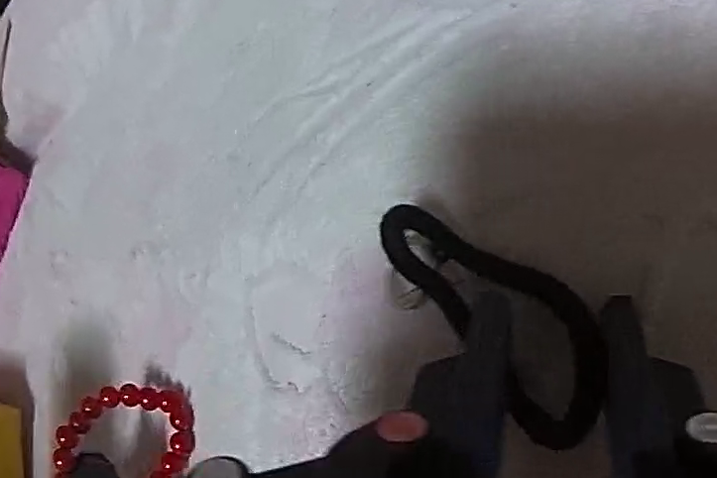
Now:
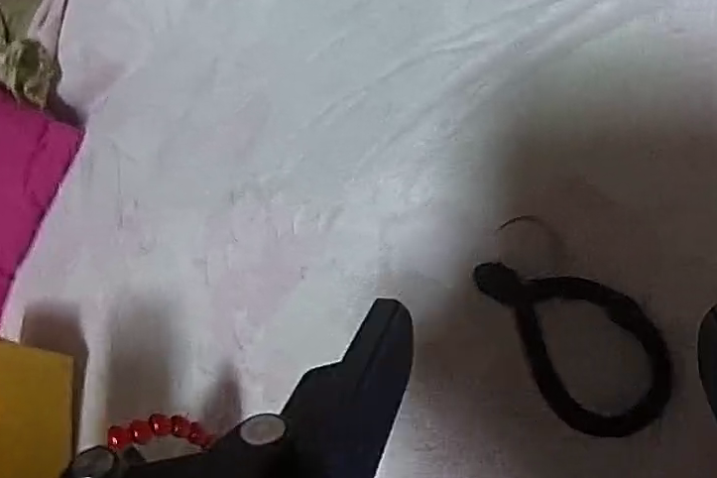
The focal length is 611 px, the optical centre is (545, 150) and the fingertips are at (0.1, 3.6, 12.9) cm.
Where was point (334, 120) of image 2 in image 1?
[211, 172]
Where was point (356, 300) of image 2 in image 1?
[230, 363]
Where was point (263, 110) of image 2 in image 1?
[164, 155]
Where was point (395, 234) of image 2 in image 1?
[255, 297]
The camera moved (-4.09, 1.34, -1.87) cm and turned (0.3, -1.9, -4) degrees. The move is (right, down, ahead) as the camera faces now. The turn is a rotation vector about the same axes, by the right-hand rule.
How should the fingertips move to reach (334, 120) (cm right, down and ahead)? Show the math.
Same point in image 1: (211, 172)
Lens distortion: too large to triangulate
Depth ≈ 25.1 cm
Right of the camera ≈ -9.0 cm
Down from the camera ≈ -1.3 cm
Offset = (right, down, depth) - fingertips = (-9.0, -1.3, 25.1) - (0.1, 3.6, 12.9) = (-9.1, -4.9, 12.2) cm
Between the fingers? no
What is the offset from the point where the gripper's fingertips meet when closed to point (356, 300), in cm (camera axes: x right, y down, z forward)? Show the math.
Same point in image 1: (230, 363)
Lens distortion: too large to triangulate
Depth ≈ 20.1 cm
Right of the camera ≈ -6.6 cm
Down from the camera ≈ 5.2 cm
Offset = (right, down, depth) - fingertips = (-6.6, 5.2, 20.1) - (0.1, 3.6, 12.9) = (-6.7, 1.6, 7.2) cm
Between the fingers? no
